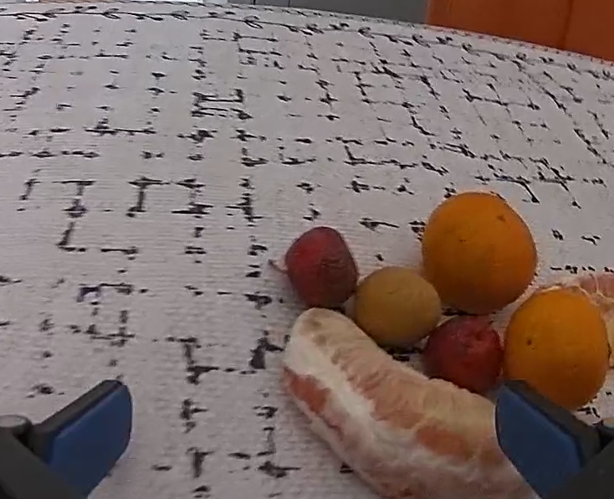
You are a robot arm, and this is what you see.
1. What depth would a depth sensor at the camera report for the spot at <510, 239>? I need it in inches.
7.9in
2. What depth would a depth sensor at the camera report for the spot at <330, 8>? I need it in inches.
62.7in
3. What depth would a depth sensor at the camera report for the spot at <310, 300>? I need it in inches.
7.6in
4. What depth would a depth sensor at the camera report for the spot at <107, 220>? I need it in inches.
8.6in
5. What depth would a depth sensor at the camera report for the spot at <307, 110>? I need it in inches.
11.9in
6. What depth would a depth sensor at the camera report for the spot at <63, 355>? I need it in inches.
6.8in
